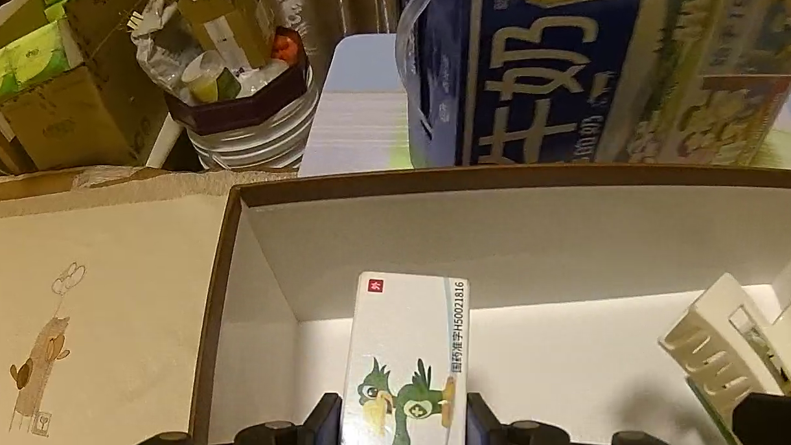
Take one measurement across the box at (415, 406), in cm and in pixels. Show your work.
True size ≈ 3.5 cm
Endpoints: (343, 401), (464, 410)
Apparent size = √((464 − 343)² + (410 − 401)²) = 121 px
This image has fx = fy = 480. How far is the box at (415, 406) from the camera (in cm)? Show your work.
Depth = focal length × true size / apparent size = 480 × 3.5 / 121 = 13.9 cm
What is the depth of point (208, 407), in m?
0.15
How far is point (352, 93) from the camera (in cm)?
40.5
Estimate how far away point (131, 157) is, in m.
0.82
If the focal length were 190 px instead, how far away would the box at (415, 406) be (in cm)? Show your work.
Depth = focal length × true size / apparent size = 190 × 3.5 / 121 = 5.5 cm
